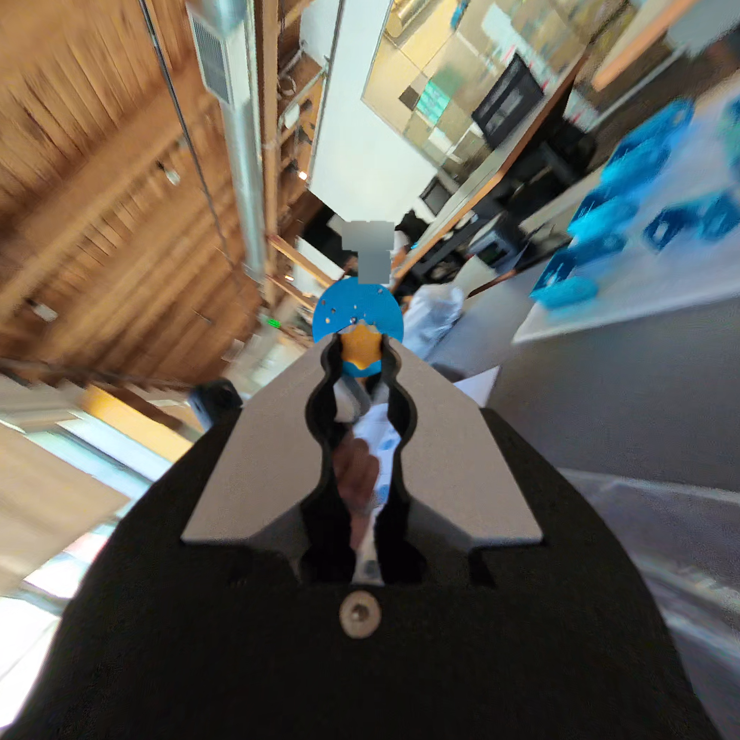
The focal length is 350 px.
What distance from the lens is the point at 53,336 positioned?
3840 millimetres

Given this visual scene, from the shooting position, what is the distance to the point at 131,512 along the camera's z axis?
67 millimetres

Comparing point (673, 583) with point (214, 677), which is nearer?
point (214, 677)

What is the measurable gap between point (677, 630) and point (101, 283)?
203.36 inches

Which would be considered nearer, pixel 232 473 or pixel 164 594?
pixel 164 594

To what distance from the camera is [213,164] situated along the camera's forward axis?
4.407 metres

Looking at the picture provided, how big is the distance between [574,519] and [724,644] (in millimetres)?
114

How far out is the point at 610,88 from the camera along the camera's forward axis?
326.2 centimetres

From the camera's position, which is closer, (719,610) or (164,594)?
(164,594)

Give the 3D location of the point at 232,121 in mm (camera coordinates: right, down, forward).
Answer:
(-1371, -2460, 3469)

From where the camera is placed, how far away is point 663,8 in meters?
0.770

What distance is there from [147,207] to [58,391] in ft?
8.112

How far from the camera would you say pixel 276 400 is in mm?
97

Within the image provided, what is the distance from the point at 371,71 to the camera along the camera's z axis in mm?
4496

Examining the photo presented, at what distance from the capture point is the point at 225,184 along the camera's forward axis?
4.879 metres

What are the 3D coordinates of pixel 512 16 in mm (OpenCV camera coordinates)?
(1311, -3263, 3285)

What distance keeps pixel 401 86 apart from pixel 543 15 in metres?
1.777
